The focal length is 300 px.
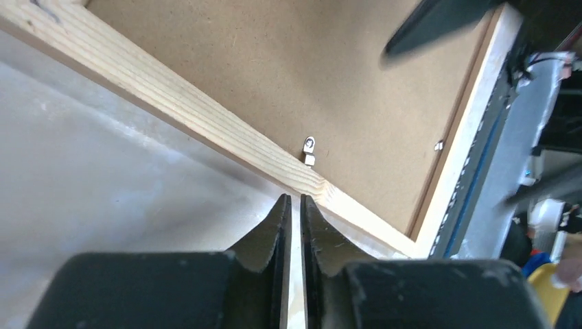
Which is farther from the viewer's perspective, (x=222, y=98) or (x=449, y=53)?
(x=449, y=53)

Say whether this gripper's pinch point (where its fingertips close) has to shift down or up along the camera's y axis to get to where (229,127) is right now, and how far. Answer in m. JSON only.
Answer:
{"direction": "up", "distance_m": 0.034}

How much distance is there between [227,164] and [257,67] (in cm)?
4.8

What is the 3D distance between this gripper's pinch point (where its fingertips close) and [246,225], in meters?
0.032

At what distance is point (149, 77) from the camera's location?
0.096 meters

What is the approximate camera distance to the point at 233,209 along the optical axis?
0.152 meters

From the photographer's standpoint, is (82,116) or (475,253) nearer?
(82,116)

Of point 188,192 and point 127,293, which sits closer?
point 127,293

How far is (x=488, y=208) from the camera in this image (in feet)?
1.933

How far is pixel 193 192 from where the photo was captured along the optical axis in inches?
5.29

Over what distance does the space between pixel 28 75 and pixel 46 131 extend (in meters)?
0.017

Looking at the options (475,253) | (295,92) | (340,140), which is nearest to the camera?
(295,92)

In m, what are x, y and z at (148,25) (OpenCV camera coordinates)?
(-0.051, -0.048, 0.102)

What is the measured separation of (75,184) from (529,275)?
4.000ft

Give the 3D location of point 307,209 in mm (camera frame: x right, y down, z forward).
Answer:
(5, 18, 120)

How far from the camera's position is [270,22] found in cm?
13.6

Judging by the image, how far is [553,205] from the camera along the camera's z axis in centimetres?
100.0

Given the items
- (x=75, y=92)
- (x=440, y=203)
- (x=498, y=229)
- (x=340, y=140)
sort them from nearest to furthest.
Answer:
(x=75, y=92) < (x=340, y=140) < (x=440, y=203) < (x=498, y=229)

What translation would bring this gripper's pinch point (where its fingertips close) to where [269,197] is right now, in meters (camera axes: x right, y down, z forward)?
(-0.015, 0.000, 0.019)

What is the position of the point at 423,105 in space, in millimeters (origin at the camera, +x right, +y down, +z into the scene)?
(113, -53, 263)

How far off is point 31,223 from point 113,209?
24 millimetres

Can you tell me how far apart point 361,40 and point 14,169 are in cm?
17.5

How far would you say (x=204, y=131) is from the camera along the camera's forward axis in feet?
0.366

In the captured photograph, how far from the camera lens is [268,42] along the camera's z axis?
0.137 meters

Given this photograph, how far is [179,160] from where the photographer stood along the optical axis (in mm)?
127

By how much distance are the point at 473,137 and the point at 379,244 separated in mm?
279

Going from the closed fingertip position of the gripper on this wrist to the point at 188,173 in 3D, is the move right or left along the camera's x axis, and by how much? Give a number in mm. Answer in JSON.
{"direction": "left", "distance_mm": 48}
